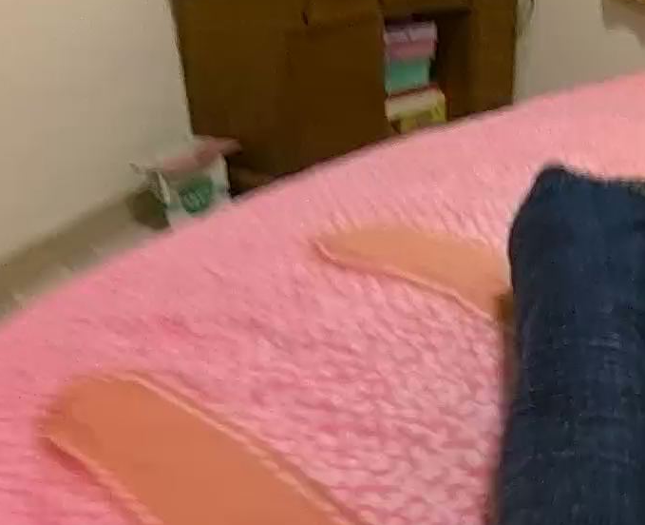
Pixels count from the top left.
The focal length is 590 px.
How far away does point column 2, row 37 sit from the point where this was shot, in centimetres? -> The depth is 142.2cm.
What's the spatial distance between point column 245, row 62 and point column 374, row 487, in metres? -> It's about 1.619m.
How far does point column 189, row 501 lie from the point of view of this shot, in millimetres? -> 118mm, roughly.
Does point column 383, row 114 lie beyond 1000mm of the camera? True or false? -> true
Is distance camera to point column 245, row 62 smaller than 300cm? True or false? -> true
